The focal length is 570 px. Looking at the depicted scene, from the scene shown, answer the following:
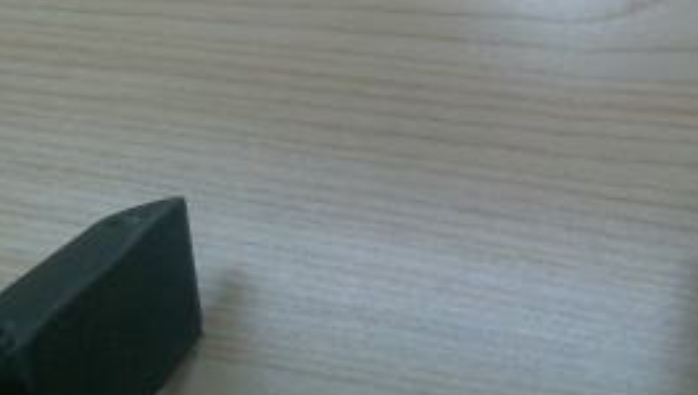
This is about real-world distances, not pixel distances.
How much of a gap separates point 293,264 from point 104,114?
0.05 meters

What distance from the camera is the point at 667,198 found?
9.9cm

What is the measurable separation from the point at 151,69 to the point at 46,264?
6.7 centimetres

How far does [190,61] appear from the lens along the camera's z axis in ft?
0.41

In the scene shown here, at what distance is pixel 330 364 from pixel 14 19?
0.350ft

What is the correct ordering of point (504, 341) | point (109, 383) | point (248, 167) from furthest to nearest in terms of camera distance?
point (248, 167) > point (504, 341) > point (109, 383)

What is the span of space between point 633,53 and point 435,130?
4.6cm

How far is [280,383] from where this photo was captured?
9.5 cm

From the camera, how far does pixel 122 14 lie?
0.14m

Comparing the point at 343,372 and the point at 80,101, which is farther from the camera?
the point at 80,101

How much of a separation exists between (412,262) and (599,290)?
3.3 cm

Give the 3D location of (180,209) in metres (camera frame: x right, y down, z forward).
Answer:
(-0.023, 0.002, 0.083)

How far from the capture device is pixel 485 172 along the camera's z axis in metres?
0.11

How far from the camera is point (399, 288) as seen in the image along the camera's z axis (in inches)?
3.89

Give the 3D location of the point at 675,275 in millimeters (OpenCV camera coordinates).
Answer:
(57, 14, 93)

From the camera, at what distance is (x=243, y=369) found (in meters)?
0.10

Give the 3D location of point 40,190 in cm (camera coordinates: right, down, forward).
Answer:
(-5.8, -0.1, 11.7)

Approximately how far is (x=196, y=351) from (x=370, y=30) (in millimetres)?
73

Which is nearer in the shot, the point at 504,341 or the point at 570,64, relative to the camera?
the point at 504,341

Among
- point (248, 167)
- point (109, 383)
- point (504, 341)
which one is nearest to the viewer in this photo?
point (109, 383)

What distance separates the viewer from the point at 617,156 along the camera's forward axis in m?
0.10

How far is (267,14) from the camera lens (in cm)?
13.0

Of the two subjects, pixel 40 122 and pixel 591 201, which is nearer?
pixel 591 201
